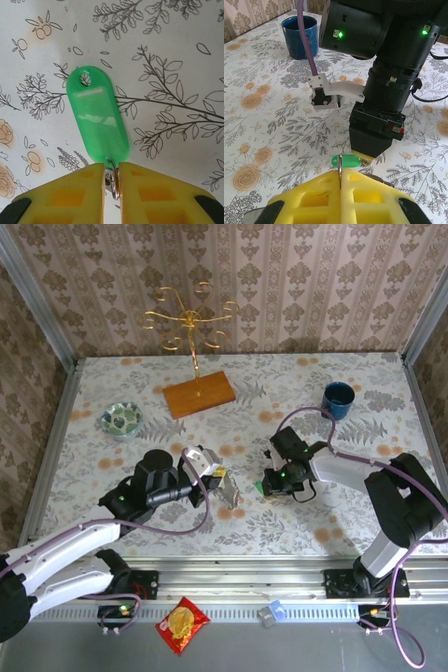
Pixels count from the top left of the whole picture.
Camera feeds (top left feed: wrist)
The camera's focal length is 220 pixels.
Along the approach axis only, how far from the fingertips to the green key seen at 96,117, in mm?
13 mm

